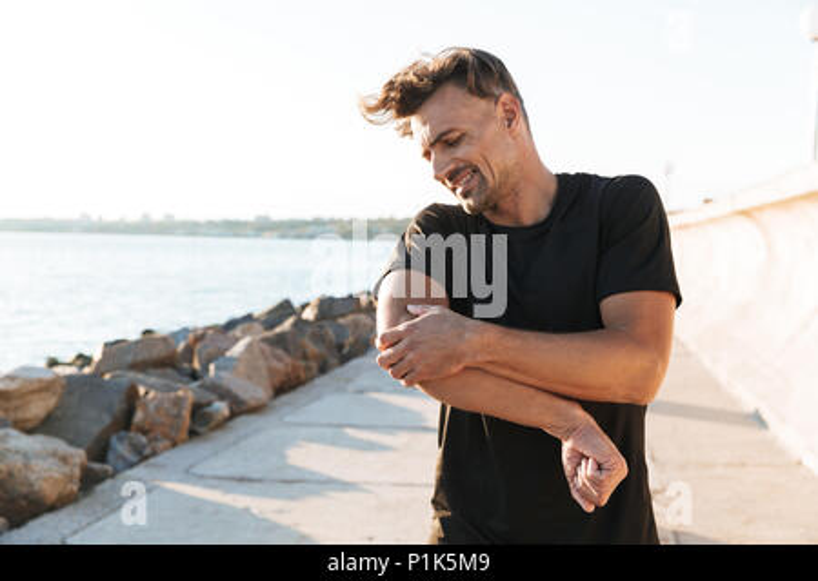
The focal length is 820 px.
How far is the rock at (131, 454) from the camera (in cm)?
549.6
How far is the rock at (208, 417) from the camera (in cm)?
633.6
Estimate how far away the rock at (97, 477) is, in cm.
510.2
